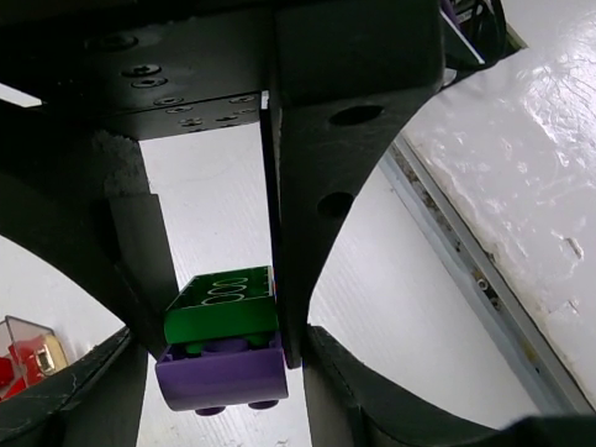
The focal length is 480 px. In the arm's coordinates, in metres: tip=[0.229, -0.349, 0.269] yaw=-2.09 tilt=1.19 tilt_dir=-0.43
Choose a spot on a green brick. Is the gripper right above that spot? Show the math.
Green brick: at (220, 304)
Going straight down, the gripper lands at: (222, 335)
Error right in the picture ≈ 0.004 m
Error up in the picture ≈ 0.006 m
Picture right, in the arm's axes = (cos(yaw), sin(yaw)) = (cos(-2.09), sin(-2.09)) = (-0.496, -0.868)
Picture up, in the arm's axes = (-sin(yaw), cos(yaw)) = (0.868, -0.496)
Move = error right × picture right + error up × picture up = 0.004 × (-0.496, -0.868) + 0.006 × (0.868, -0.496) = (0.003, -0.006) m
New position = tip + move = (0.229, -0.349) + (0.003, -0.006) = (0.232, -0.355) m
Length of the move = √(0.003² + (-0.006)²) = 0.007 m
Lined up (within 0.02 m)? 0.007 < 0.02, so yes
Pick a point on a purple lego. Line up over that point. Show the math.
Purple lego: at (233, 372)
Going straight down, the gripper lands at: (222, 335)
Error right in the picture ≈ 0.009 m
Error up in the picture ≈ -0.013 m
Picture right, in the arm's axes = (cos(yaw), sin(yaw)) = (cos(-2.09), sin(-2.09)) = (-0.496, -0.868)
Picture up, in the arm's axes = (-sin(yaw), cos(yaw)) = (0.868, -0.496)
Move = error right × picture right + error up × picture up = 0.009 × (-0.496, -0.868) + (-0.013) × (0.868, -0.496) = (-0.016, -0.001) m
New position = tip + move = (0.229, -0.349) + (-0.016, -0.001) = (0.213, -0.350) m
Length of the move = √((-0.016)² + (-0.001)²) = 0.016 m
Lined up to begin with (within 0.02 m)? 0.016 < 0.02, so yes
